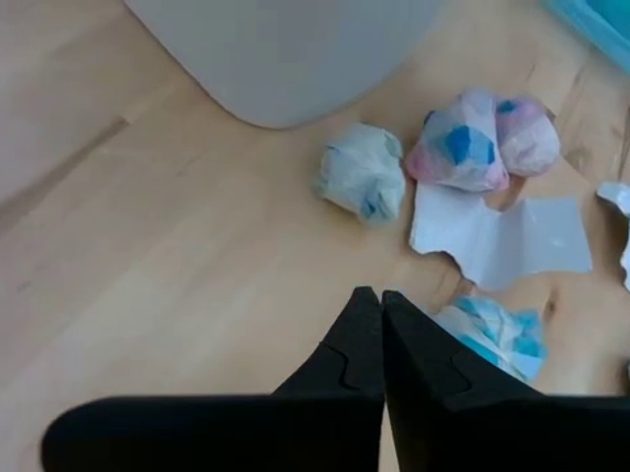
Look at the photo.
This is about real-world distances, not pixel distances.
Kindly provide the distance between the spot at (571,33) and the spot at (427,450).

Approx. 41.3cm

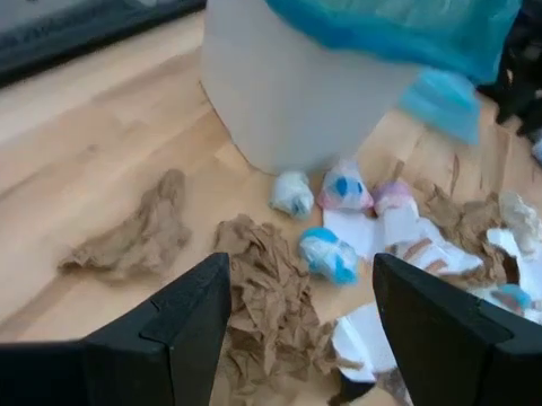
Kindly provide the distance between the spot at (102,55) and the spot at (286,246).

Approx. 31.5cm

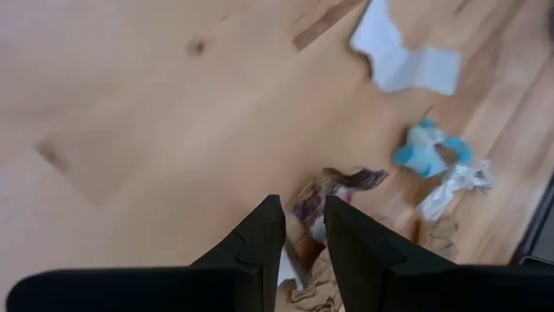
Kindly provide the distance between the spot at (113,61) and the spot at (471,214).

Approx. 36.2cm

